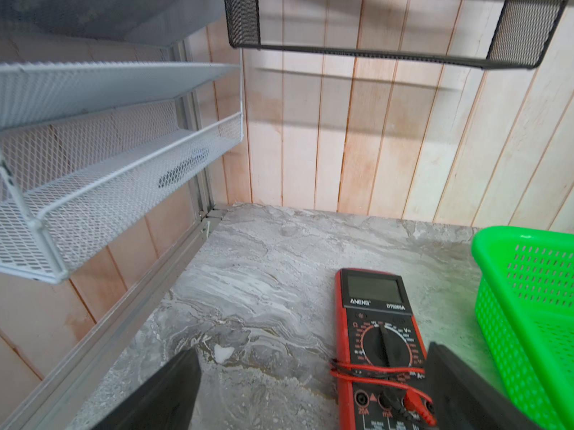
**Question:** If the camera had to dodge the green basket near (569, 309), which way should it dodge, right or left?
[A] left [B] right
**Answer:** A

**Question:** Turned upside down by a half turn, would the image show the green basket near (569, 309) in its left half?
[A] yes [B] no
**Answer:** A

